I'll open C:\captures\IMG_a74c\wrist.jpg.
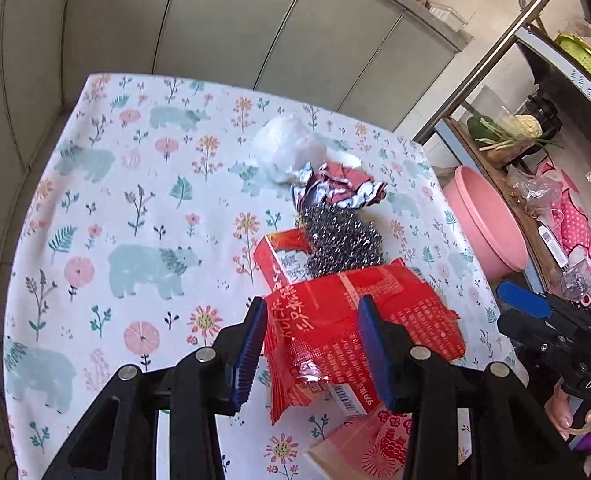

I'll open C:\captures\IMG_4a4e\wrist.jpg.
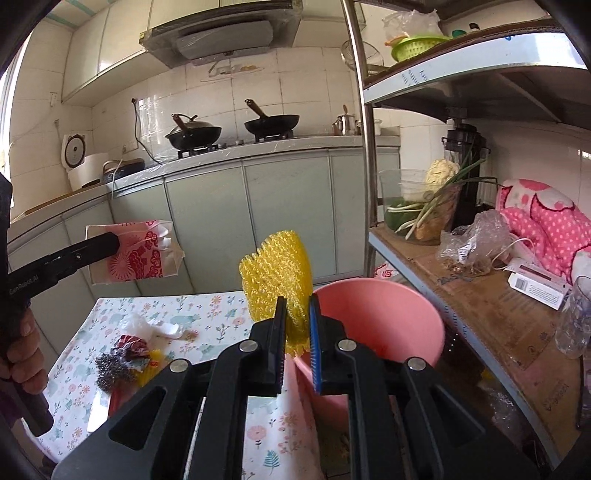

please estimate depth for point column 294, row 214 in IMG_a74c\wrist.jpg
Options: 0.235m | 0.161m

0.235m

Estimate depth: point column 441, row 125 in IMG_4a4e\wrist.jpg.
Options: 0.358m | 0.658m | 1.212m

0.658m

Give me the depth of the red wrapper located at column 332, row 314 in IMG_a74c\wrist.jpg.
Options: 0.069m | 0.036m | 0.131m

0.131m

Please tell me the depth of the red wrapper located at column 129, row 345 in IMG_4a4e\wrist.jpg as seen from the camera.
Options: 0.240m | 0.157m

0.240m

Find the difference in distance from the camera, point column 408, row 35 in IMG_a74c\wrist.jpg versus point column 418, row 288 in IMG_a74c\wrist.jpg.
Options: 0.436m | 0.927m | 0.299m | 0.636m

0.636m

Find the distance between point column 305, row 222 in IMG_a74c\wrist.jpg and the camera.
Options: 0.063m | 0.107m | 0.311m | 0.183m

0.183m

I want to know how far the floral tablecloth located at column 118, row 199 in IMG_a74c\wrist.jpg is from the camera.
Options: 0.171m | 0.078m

0.171m

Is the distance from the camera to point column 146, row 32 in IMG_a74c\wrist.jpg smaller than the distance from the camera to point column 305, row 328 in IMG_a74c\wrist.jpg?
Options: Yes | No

No

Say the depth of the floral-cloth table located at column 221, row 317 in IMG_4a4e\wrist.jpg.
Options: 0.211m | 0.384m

0.384m

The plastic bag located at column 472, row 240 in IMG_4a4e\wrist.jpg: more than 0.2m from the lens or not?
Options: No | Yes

Yes

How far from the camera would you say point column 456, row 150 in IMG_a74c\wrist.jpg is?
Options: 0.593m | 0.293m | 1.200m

0.593m

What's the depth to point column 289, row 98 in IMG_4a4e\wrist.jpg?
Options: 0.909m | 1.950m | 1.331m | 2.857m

1.331m

